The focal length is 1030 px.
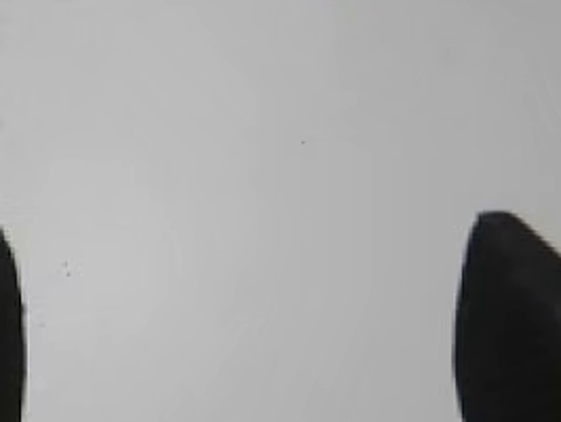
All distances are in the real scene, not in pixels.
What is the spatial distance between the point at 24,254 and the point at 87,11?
0.12 meters

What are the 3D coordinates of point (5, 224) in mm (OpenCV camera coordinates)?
(-99, 5, 374)

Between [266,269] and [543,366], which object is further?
[266,269]

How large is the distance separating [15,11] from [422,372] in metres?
0.22

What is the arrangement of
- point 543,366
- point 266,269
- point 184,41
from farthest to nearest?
point 184,41 > point 266,269 > point 543,366

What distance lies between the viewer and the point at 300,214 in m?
0.39

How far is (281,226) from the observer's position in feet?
1.27

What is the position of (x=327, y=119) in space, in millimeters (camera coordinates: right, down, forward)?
(19, -37, 414)

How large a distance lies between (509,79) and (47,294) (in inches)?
8.27

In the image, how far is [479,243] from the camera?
0.372 ft

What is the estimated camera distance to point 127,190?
0.39 m

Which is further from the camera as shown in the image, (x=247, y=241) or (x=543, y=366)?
(x=247, y=241)

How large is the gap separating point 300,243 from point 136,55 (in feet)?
0.35

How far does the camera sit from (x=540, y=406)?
98 mm

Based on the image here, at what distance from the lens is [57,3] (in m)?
0.43

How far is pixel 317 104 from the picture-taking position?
418 mm

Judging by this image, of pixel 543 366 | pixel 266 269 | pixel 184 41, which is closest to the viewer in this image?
pixel 543 366

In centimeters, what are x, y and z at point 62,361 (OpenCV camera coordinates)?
(-7.2, 4.9, 35.1)

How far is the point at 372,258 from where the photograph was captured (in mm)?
384

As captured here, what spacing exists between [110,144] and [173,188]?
31 mm

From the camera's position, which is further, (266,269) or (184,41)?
(184,41)

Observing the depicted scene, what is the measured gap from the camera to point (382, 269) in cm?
38.2

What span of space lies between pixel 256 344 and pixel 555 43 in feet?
0.65
